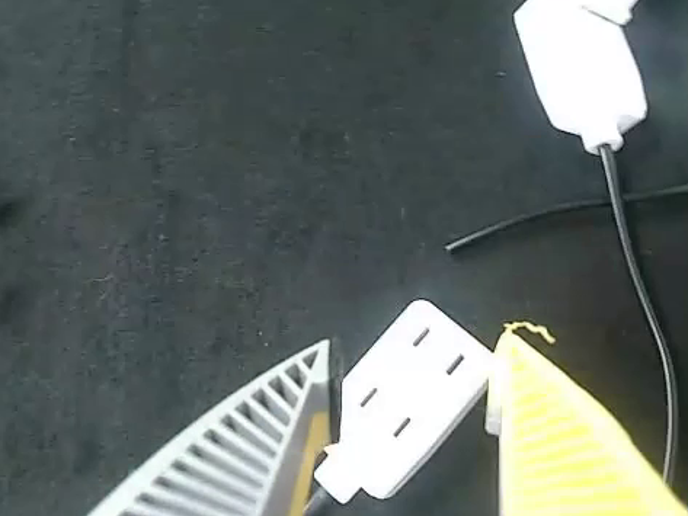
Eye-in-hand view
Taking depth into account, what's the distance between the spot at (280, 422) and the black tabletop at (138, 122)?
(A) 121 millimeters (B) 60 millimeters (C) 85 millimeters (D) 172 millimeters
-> (D)
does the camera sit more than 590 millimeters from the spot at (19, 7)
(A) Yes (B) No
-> (B)
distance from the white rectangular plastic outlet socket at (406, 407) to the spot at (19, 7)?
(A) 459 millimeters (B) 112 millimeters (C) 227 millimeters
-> (C)
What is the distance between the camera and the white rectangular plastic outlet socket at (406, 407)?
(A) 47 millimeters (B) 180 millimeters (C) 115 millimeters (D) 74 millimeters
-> (B)
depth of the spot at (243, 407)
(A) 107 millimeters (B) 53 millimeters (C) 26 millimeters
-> (A)
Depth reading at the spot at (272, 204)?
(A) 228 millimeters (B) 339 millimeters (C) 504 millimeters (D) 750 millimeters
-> (A)
